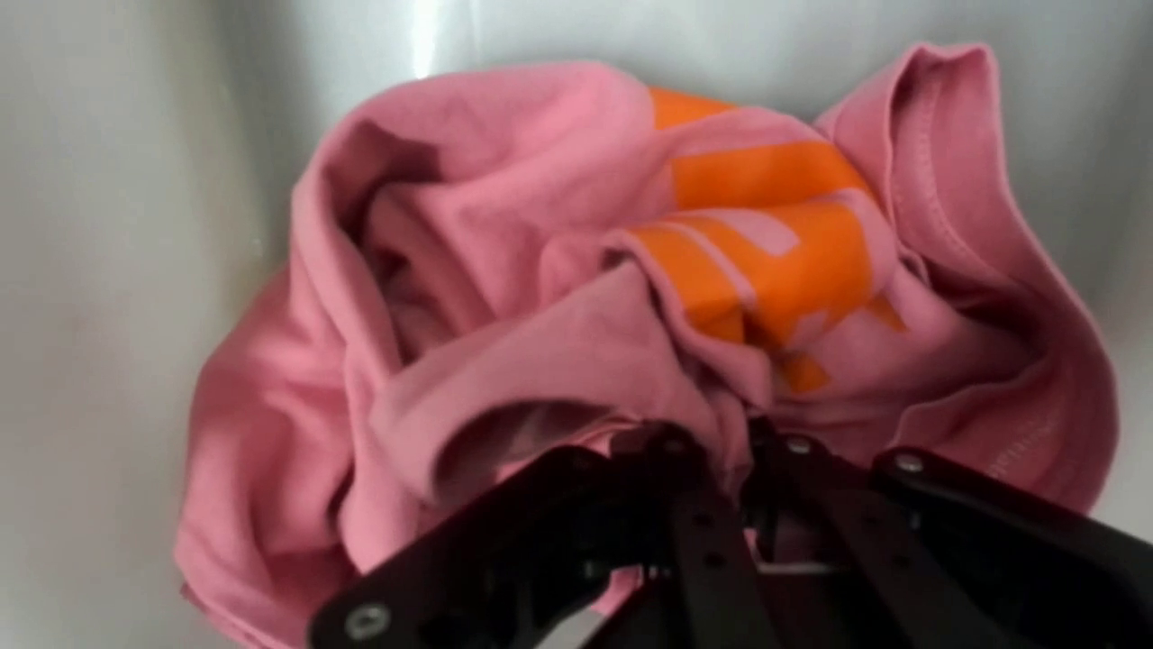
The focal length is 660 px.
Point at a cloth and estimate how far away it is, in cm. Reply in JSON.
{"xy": [566, 318], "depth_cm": 13.1}
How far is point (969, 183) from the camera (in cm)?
12.9
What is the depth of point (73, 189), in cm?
13.7
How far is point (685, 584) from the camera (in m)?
0.083
